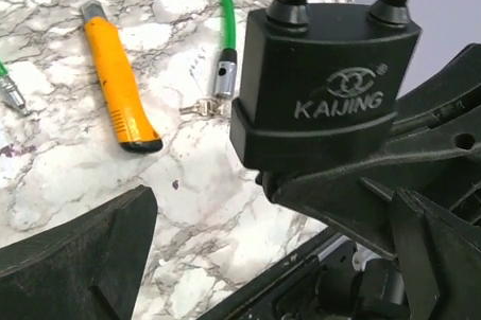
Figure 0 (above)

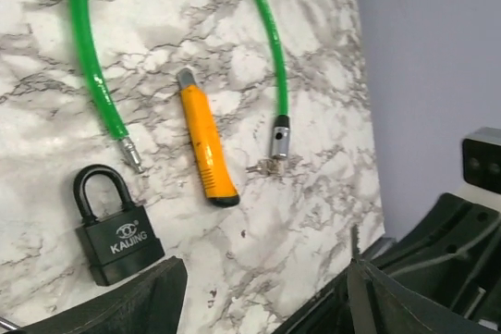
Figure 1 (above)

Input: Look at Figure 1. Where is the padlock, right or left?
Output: left
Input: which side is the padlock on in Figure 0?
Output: right
